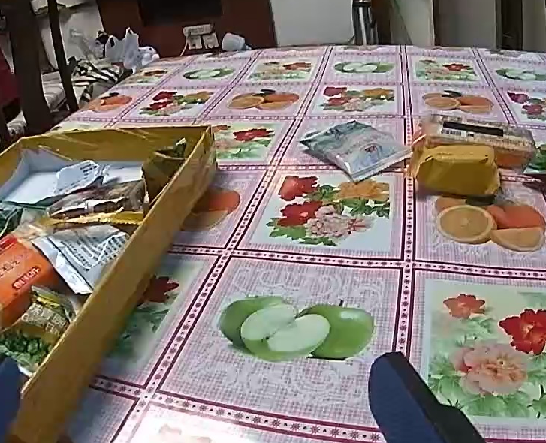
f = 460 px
Query: which is nearer, the yellow cardboard tray at x=121, y=272 or the cracker box at x=478, y=137
Result: yellow cardboard tray
Query: which is nearer, the yellow packet at x=456, y=174 or the white-blue packet at x=354, y=148
Result: yellow packet
Query: which is nearer, pixel x=144, y=20 or the table at x=347, y=414
Result: table at x=347, y=414
Query: which is nearer, pixel x=314, y=360 or pixel x=156, y=229
Result: pixel x=314, y=360
Query: which is nearer, pixel x=293, y=415 or pixel x=106, y=293
Result: pixel x=293, y=415
Query: which is nearer, pixel x=120, y=18 or pixel x=312, y=167
Result: pixel x=312, y=167
